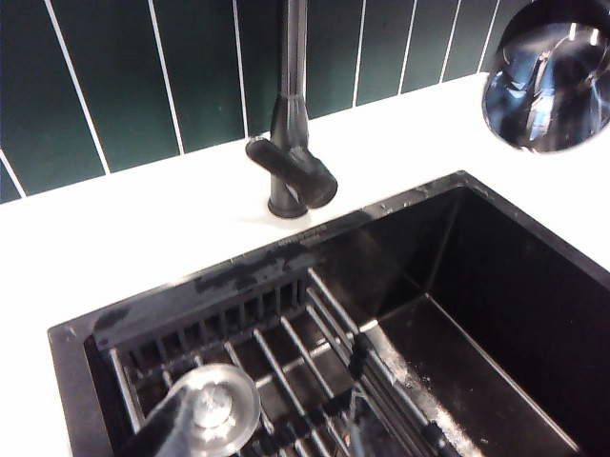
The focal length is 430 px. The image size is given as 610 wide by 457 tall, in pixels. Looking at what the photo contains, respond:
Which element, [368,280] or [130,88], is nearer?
[130,88]

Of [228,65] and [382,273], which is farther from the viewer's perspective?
[382,273]

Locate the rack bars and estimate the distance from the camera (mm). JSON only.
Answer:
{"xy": [277, 368], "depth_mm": 425}

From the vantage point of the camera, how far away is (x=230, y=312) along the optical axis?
1.376ft

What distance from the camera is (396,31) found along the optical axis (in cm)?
52.9

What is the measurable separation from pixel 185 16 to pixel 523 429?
585 millimetres

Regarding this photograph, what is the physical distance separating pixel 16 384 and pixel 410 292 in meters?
0.486

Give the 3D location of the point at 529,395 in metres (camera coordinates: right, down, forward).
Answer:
(0.275, 0.211, 0.553)

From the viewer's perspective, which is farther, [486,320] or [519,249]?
[486,320]

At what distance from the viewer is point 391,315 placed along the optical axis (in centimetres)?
64.1

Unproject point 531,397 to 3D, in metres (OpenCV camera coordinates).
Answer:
(0.277, 0.213, 0.552)

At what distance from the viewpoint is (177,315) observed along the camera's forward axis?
382 mm

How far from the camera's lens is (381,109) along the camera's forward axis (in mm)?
591

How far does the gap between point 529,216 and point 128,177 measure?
0.446 metres

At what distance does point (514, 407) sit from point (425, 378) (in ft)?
0.363

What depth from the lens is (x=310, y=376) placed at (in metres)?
0.430

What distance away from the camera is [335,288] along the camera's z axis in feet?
1.743

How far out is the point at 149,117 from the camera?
0.429 metres
